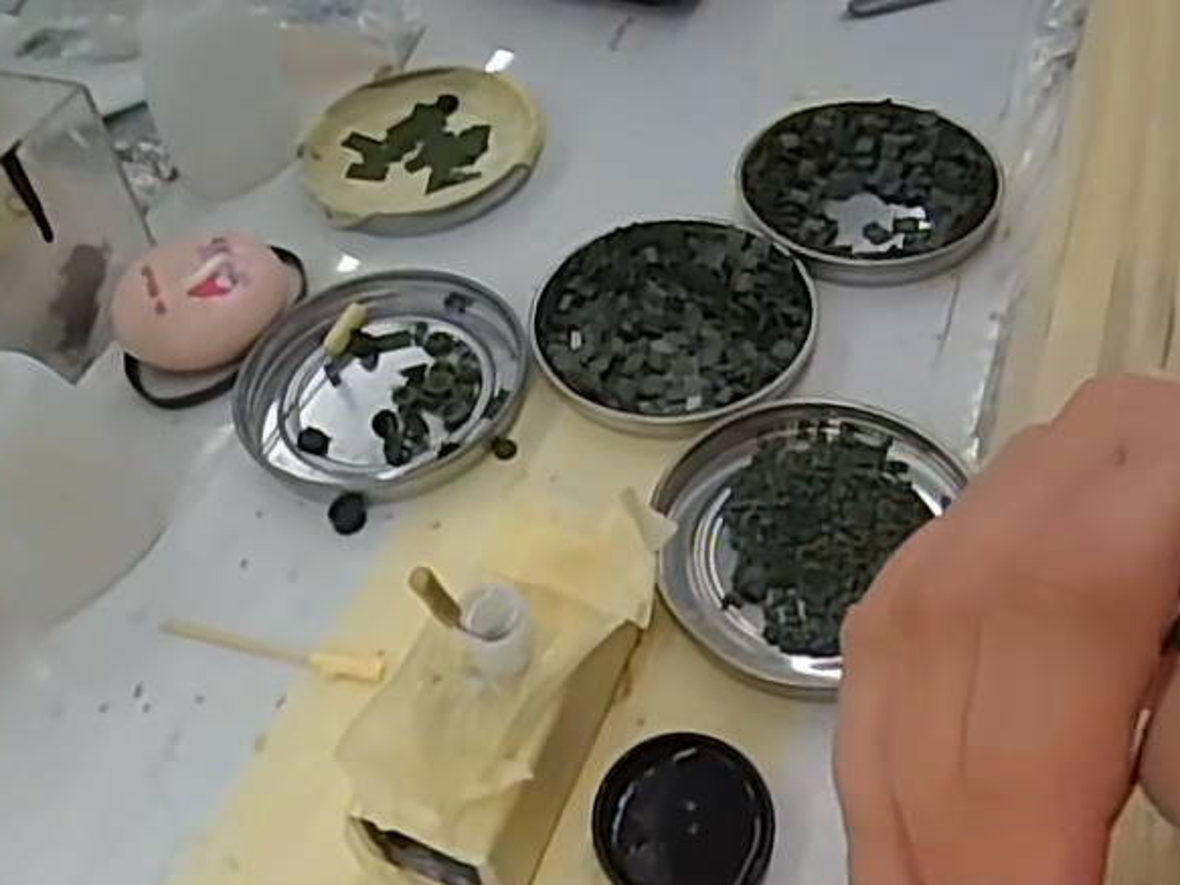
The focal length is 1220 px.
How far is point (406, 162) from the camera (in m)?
0.409
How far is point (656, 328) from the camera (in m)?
0.340
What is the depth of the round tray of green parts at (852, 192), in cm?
37.7
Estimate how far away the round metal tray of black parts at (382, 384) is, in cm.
34.0
